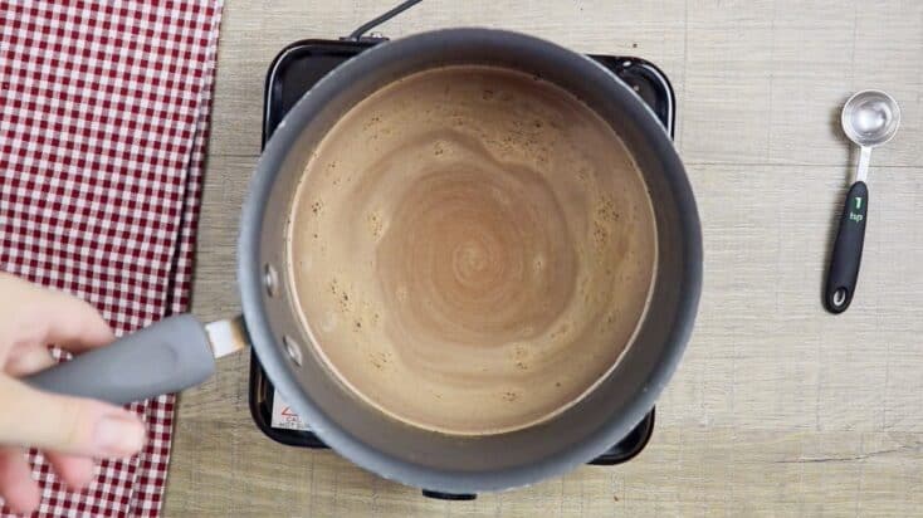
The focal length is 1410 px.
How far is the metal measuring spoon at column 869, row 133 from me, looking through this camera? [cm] ~78.7 cm
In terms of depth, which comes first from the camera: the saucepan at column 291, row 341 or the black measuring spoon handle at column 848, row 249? The saucepan
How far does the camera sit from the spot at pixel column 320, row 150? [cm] ~70.4 cm
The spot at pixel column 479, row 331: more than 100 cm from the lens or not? No
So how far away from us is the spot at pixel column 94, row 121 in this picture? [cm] ~78.4 cm
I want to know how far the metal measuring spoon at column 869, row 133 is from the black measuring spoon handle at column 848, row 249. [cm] ~6.6 cm
